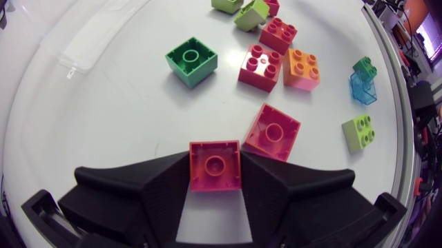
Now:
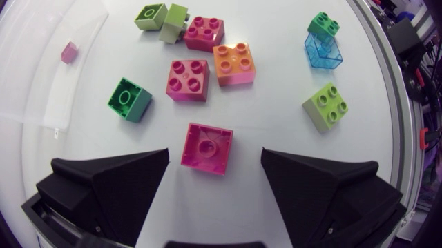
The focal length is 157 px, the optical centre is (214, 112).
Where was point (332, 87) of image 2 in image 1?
[368, 116]
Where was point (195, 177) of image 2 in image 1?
hidden
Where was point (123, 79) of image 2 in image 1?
[193, 38]
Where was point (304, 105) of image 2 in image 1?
[343, 125]
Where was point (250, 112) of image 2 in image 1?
[305, 116]
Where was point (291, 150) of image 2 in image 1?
[328, 160]
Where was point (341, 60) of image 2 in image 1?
[375, 99]
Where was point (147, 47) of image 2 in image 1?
[216, 24]
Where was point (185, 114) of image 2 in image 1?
[246, 97]
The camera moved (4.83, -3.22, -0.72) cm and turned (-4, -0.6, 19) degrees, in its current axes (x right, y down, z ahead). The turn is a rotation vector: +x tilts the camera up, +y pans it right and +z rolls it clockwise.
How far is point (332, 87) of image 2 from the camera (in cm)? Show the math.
Same point in image 1: (368, 116)
Lens distortion: too large to triangulate
Depth by eye ≈ 10.6 cm
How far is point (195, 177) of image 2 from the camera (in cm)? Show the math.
Same point in image 1: hidden, so can't triangulate
Depth by eye ≈ 12.3 cm
